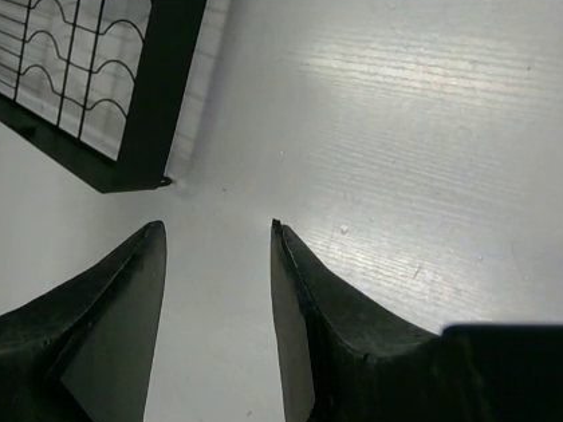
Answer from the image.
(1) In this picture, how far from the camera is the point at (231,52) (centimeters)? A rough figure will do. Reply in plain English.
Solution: The distance from the camera to the point at (231,52) is 40 centimeters.
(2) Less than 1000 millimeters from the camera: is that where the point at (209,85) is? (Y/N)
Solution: Y.
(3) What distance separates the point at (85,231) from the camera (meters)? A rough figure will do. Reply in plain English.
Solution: In camera coordinates, the point at (85,231) has a depth of 0.53 meters.
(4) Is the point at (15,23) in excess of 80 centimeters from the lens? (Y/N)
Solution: N.
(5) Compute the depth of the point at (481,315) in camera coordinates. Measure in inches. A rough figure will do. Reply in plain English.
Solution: The depth of the point at (481,315) is 13 inches.
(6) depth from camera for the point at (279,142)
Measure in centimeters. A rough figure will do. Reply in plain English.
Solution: Seen from the camera, the point at (279,142) lies at a depth of 38 centimeters.
